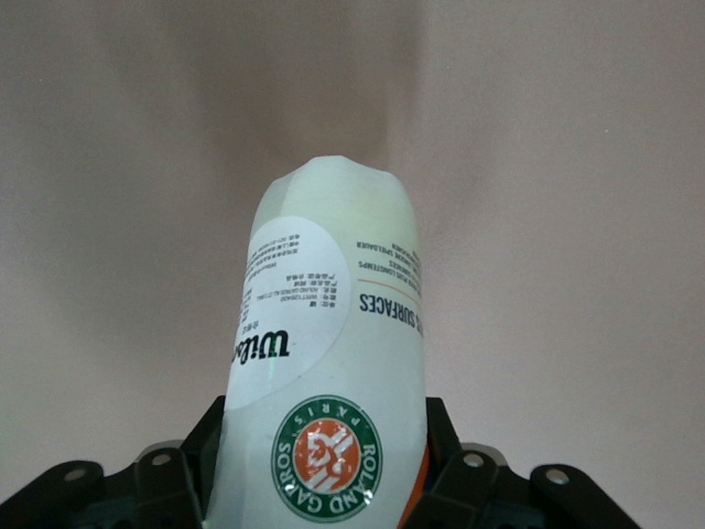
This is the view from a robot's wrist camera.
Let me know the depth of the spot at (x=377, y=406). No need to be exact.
12 centimeters.
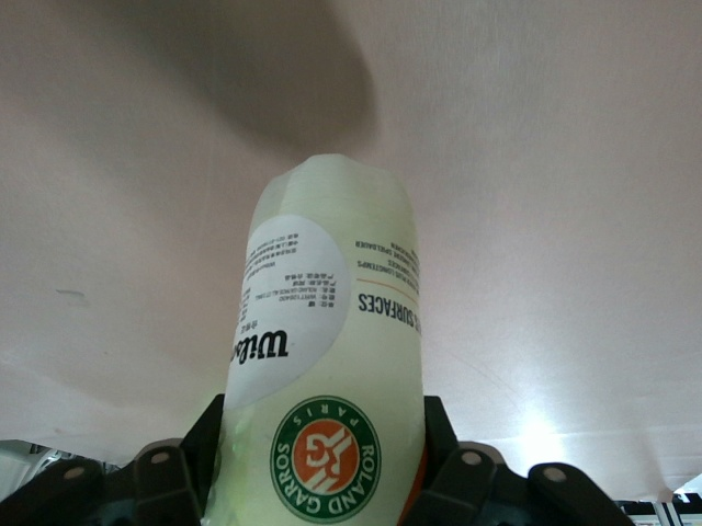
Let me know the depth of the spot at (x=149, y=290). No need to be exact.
34 centimeters.
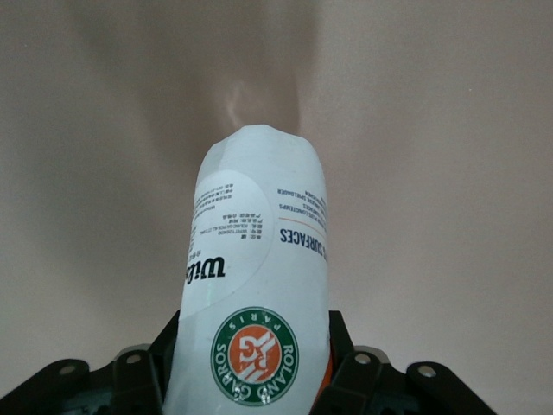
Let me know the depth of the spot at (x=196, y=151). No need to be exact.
25 centimeters.
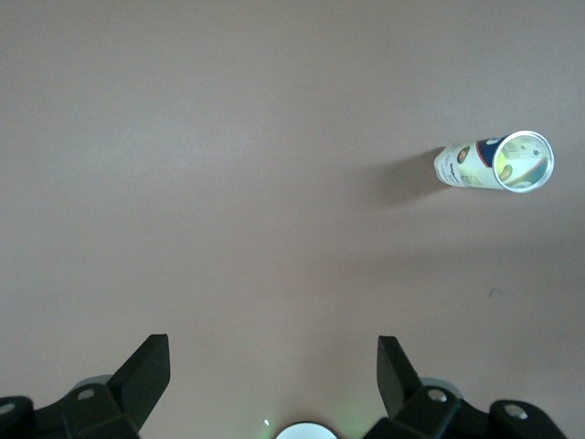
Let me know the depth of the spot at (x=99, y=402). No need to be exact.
10 centimeters.
